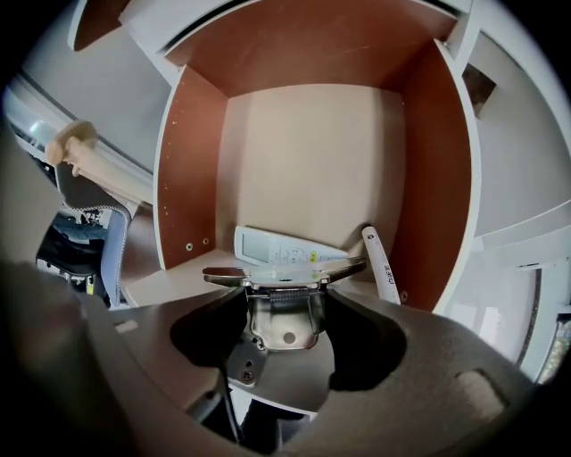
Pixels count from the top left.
For point column 394, row 206 and point column 301, row 325, whose distance to the camera is larger?
1. point column 301, row 325
2. point column 394, row 206
Answer: 2. point column 394, row 206
Does point column 250, row 122 appear deeper in the image than point column 275, row 305?
1. No
2. Yes
Answer: 2. Yes
So how far away from us is point column 339, row 122 in this picture?
1. 15.1 cm
2. 8.8 cm
3. 5.1 cm
Answer: 1. 15.1 cm
Give me the range from the camera to point column 381, row 202.
1. 9.5 cm
2. 15.3 cm
3. 39.9 cm
4. 24.7 cm
Answer: 2. 15.3 cm
What distance is point column 285, row 197 from the camera at?
1. 9.3 cm
2. 18.6 cm
3. 26.2 cm
4. 13.2 cm
Answer: 2. 18.6 cm
